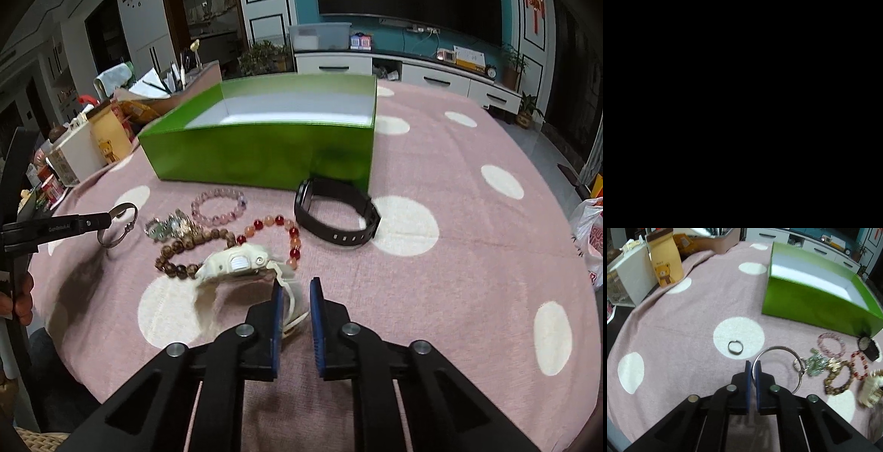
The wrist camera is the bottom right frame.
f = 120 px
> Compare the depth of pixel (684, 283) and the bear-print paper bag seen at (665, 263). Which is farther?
pixel (684, 283)
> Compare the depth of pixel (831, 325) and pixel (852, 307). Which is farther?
pixel (831, 325)
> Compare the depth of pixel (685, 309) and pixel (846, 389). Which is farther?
pixel (685, 309)
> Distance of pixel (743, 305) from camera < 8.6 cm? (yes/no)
no
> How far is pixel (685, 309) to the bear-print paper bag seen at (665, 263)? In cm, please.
roughly 12.2 cm
